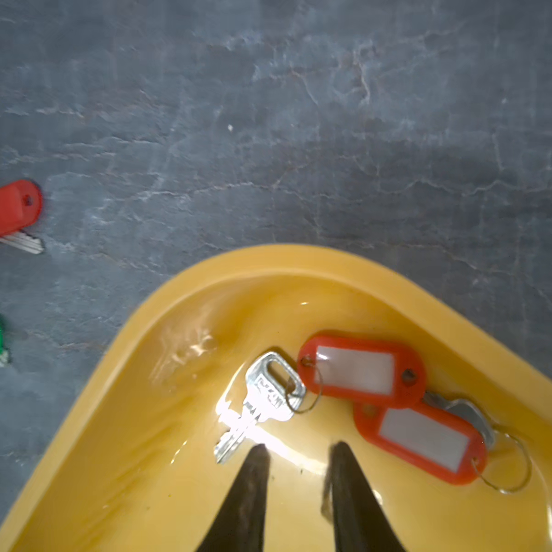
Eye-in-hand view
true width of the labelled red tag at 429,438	0.9 in
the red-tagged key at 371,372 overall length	1.9 in
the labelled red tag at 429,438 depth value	4.4 in
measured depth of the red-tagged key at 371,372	4.5 in
